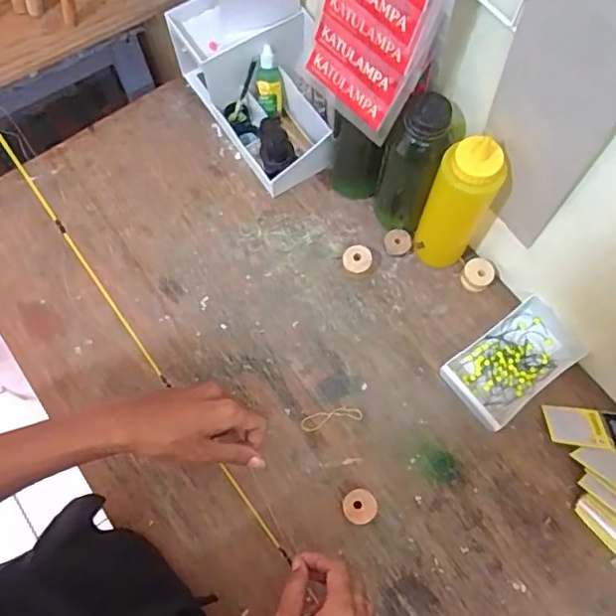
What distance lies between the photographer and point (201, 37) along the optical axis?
0.73 metres

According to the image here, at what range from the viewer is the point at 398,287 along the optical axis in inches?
26.36

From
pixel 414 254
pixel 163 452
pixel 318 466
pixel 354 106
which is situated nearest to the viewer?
pixel 163 452

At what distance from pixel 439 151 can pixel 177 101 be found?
0.37m

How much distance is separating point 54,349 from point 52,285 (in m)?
0.08

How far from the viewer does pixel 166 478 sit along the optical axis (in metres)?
0.60

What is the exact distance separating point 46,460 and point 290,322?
296 mm

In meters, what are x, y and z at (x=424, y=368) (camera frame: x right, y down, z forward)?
(0.127, 0.066, 0.632)

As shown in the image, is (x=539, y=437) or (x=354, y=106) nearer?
(x=354, y=106)

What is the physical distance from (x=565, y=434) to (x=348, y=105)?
15.47 inches

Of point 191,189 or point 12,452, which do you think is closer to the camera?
point 12,452

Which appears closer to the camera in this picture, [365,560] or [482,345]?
[365,560]

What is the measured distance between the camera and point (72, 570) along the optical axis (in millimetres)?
434

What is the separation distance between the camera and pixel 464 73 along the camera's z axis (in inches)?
20.73

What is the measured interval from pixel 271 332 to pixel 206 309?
0.08m

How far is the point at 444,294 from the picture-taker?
666mm

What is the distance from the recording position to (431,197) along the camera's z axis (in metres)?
0.59

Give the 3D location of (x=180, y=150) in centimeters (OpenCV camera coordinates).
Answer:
(-16.0, -19.8, 72.7)

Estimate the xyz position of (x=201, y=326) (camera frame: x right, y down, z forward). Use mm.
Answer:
(-121, 21, 654)

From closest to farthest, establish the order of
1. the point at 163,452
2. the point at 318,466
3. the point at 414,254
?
the point at 163,452 → the point at 318,466 → the point at 414,254

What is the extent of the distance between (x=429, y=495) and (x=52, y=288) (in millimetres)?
478

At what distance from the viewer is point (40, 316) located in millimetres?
657

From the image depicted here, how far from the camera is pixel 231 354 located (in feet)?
2.11
